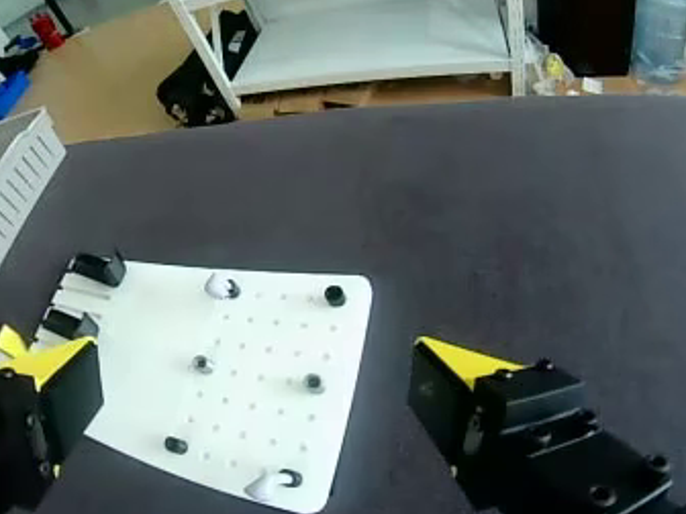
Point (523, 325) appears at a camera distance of 255 mm.
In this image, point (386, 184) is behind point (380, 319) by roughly 59 mm.
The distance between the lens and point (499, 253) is 285 mm.
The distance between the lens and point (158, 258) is 358 mm.
